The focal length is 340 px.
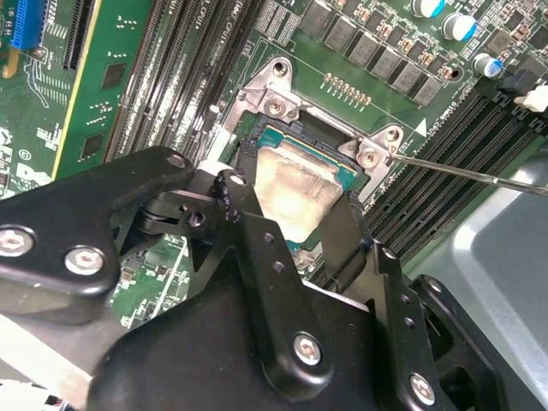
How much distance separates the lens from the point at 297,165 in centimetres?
14.3

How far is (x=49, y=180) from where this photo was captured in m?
0.16

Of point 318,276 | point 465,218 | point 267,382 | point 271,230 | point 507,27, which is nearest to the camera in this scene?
point 267,382

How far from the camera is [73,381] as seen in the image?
0.05 metres

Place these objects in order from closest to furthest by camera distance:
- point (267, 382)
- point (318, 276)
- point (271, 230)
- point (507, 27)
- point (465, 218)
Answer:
point (267, 382), point (271, 230), point (507, 27), point (465, 218), point (318, 276)

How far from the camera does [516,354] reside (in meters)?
0.13

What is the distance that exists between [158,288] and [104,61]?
0.13m

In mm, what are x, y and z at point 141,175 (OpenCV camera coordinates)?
(-35, -8, 91)

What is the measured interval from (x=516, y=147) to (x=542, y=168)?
0.053 feet

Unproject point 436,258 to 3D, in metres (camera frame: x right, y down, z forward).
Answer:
(0.087, 0.029, 0.180)

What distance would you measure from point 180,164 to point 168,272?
0.11 metres

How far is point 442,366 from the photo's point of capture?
0.314ft

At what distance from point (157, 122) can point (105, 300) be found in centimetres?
9.7

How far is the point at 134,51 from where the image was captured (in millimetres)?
121

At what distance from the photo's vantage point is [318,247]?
179 millimetres

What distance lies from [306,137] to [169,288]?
0.12m

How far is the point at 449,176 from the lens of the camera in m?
0.16

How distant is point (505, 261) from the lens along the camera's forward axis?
14.9cm

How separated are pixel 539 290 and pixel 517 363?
2.9 centimetres

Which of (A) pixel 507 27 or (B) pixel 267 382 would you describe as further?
(A) pixel 507 27

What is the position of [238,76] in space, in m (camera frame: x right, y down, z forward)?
(-0.013, -0.050, 0.132)

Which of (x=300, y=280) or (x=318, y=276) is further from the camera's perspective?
(x=318, y=276)

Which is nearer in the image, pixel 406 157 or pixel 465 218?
pixel 406 157
